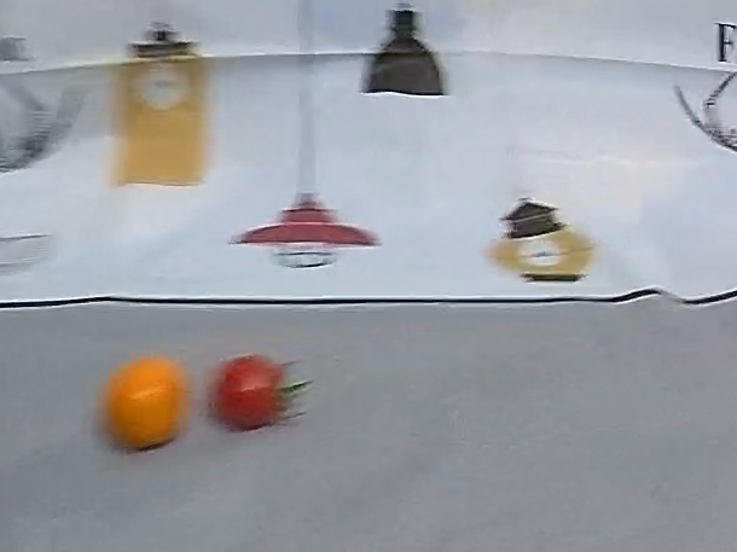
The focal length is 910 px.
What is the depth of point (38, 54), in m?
0.552
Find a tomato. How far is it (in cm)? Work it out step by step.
Pixel: (247, 397)
Endpoints: (214, 381), (292, 407)
Apparent size = sqrt((292 - 214)^2 + (407 - 381)^2) = 82 px
True size ≈ 3.6 cm
Distance from the camera = focal length * true size / apparent size = 910 * 3.6 / 82 = 40.0 cm
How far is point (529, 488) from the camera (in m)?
0.354
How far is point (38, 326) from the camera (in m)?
0.468
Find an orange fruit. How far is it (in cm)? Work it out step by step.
Pixel: (146, 391)
Endpoints: (144, 358), (144, 448)
Apparent size = 448 - 358 = 90 px
True size ≈ 3.9 cm
Distance from the camera = focal length * true size / apparent size = 910 * 3.9 / 90 = 39.4 cm
